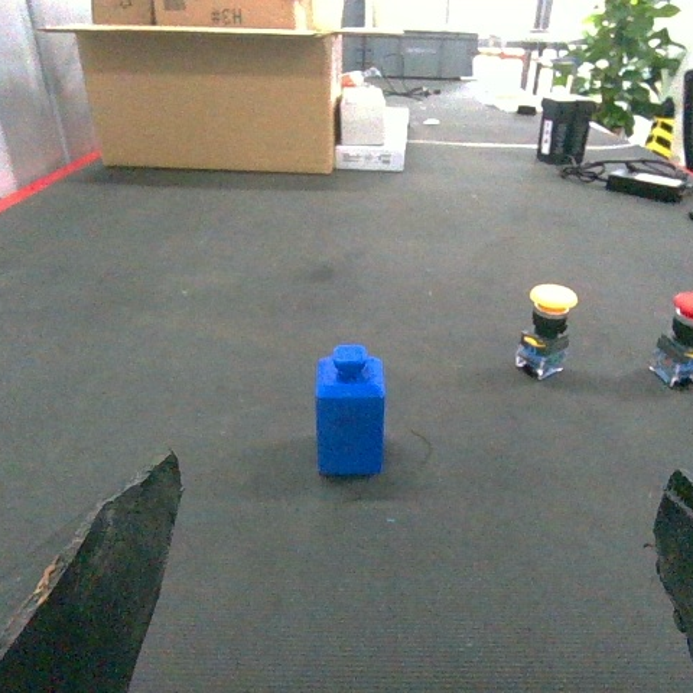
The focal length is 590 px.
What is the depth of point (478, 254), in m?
0.809
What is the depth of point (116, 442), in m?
0.446
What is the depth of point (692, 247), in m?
0.859
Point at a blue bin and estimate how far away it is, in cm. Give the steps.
Position in the image: (348, 376)
Opposite edges: (350, 345), (350, 474)
Apparent size = 474 - 345 = 129 px
True size ≈ 9.3 cm
Depth = focal length · true size / apparent size = 590 · 9.3 / 129 = 42.5 cm
